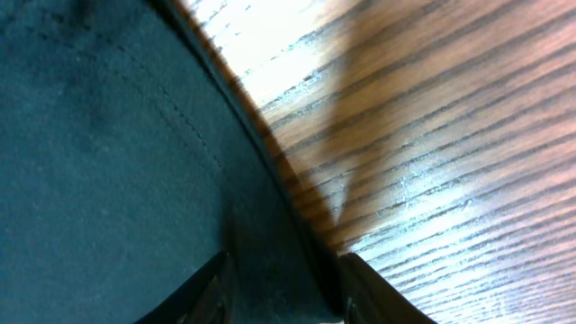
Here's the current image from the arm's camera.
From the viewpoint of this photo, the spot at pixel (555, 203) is 8.6 cm away.
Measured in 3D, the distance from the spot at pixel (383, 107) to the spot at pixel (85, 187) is 10.3 cm.
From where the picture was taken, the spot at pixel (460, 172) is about 8.7 cm away.
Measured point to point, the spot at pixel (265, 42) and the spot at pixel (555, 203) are 9.8 cm apart.
